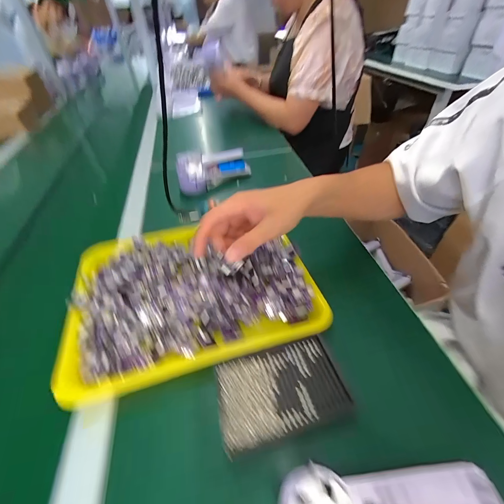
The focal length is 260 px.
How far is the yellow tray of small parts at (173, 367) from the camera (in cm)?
38.6
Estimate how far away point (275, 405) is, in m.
0.283
